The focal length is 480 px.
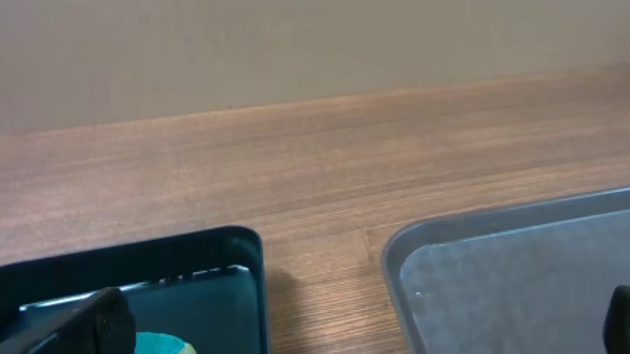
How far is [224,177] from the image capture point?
48.3 centimetres

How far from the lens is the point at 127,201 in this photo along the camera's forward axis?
0.465m

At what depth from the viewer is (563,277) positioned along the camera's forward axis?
1.052 feet

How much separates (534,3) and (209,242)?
50.9 centimetres

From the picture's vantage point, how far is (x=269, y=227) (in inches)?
16.13

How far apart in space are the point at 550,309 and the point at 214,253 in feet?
0.758

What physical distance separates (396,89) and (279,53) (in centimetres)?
16.2

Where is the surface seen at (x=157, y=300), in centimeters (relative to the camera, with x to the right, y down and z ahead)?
(-10.6, 8.4, 34.5)

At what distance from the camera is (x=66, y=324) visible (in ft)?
0.278

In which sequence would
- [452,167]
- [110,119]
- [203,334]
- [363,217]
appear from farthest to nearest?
[110,119], [452,167], [363,217], [203,334]

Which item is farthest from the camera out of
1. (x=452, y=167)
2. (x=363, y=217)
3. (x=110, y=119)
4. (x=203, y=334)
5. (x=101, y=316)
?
(x=110, y=119)

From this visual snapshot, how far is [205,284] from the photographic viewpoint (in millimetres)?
353

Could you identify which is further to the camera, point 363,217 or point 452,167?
point 452,167

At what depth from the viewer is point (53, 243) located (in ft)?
1.381

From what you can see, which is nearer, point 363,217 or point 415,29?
point 363,217

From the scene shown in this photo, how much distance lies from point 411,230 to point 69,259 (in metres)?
0.234

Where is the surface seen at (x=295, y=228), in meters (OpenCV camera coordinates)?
(-0.014, 0.042, 0.404)

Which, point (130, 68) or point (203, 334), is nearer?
point (203, 334)

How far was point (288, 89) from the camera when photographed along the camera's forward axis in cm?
61.1

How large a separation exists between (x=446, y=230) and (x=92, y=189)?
0.341 meters

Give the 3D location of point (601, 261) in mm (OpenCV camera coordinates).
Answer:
(209, 62, 328)

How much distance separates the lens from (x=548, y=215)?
36.7cm

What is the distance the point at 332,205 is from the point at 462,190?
0.390ft
